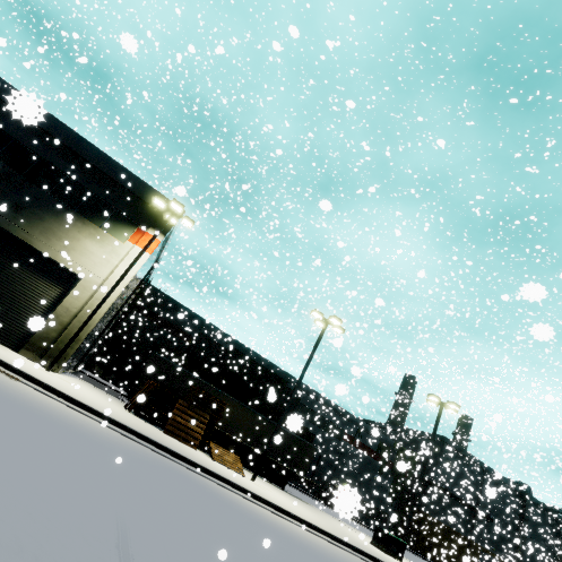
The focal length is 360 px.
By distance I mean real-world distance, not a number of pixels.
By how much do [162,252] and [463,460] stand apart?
183 ft

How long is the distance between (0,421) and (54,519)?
3.52 metres

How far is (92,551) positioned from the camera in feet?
13.0

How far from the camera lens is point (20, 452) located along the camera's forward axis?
567 centimetres

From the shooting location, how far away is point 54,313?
18.3 m

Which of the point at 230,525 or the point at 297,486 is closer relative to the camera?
the point at 230,525

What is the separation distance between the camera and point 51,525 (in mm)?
4044

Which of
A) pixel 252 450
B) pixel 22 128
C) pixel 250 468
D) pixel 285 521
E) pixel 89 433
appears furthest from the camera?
pixel 250 468

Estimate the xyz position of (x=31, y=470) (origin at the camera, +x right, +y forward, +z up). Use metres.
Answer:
(-3.52, 5.21, -2.68)

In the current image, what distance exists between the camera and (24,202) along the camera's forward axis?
18.7 meters

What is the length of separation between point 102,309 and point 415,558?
43.7m

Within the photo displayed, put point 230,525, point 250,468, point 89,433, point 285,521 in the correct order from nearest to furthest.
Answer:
point 230,525, point 89,433, point 285,521, point 250,468

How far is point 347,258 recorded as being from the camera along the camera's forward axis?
7.49 m

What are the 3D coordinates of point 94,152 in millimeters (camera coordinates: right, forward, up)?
(-10479, 20438, 7261)

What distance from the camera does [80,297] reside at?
18.9 metres

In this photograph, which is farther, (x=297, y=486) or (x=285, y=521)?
(x=297, y=486)

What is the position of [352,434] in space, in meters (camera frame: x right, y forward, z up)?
(9.15, 46.30, -19.61)

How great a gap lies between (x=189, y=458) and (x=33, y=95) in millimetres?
14555

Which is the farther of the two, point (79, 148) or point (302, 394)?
point (302, 394)

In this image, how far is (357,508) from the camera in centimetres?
209

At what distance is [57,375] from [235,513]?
11.1 metres

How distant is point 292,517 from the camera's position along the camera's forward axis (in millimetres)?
14811

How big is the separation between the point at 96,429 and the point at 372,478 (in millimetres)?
47052
